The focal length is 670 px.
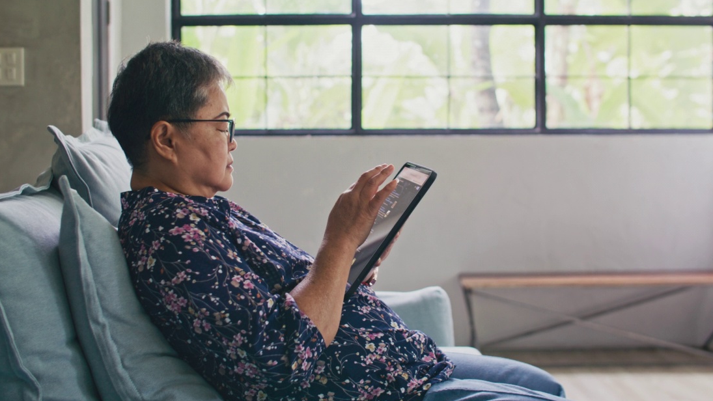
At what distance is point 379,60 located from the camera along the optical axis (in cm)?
341

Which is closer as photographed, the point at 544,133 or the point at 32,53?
the point at 32,53

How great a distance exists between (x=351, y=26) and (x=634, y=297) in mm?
1973

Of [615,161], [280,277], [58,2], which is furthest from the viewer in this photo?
[615,161]

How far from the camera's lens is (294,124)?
3417 millimetres

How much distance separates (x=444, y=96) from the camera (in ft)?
11.2

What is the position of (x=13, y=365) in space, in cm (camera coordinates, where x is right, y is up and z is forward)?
(-46, -22, 91)

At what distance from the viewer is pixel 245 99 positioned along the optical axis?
340 centimetres

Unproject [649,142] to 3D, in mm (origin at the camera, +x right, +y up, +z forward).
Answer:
(1460, 287, 3360)

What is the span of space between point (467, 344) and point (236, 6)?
205 cm

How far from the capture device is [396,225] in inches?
47.5

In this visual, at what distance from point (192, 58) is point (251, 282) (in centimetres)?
45

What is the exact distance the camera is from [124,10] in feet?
10.5

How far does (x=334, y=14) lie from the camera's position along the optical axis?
336cm

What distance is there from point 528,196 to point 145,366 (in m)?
2.62

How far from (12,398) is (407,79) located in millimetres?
2741

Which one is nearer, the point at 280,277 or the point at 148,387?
the point at 148,387

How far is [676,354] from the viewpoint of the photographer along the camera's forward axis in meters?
3.29

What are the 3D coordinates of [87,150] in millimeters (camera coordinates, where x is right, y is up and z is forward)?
(-559, 104, 1395)

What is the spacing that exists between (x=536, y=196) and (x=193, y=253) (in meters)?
2.59

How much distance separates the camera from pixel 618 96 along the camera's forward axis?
346 cm

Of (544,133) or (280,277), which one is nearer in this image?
(280,277)

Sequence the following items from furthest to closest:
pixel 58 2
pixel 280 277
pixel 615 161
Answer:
pixel 615 161 → pixel 58 2 → pixel 280 277
